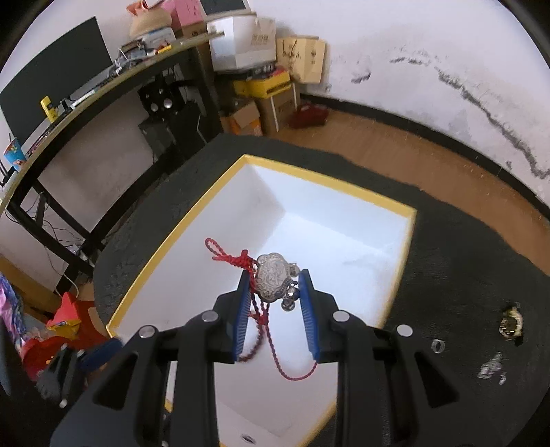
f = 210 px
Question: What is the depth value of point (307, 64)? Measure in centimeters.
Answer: 107.7cm

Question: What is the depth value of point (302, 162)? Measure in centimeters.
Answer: 43.1cm

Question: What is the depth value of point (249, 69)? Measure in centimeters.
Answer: 87.6cm

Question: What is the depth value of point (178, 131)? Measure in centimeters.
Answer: 87.4cm

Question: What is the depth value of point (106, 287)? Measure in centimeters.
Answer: 32.5cm

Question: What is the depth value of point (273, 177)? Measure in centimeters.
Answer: 29.7cm

